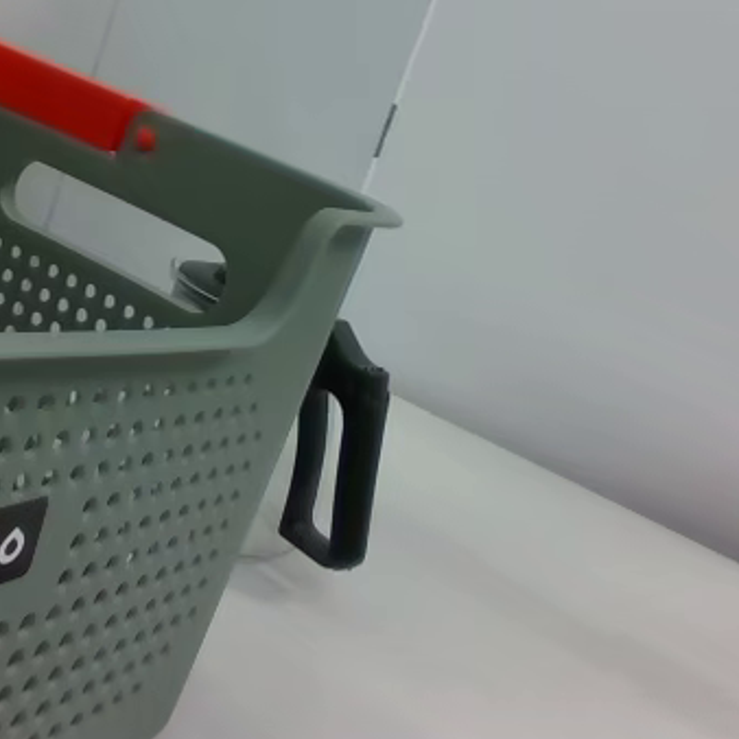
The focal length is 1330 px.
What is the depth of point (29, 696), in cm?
34.9
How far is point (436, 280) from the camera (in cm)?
101.7
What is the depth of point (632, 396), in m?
0.940
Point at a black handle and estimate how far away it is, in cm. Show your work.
Pixel: (348, 374)
Edges: (319, 565), (354, 338)
Apparent span = sqrt((354 - 319)**2 + (565 - 338)**2) = 230 px
Real span ~ 10.3 cm
Depth = focal length * real span / apparent span = 1330 * 10.3 / 230 = 59.6 cm
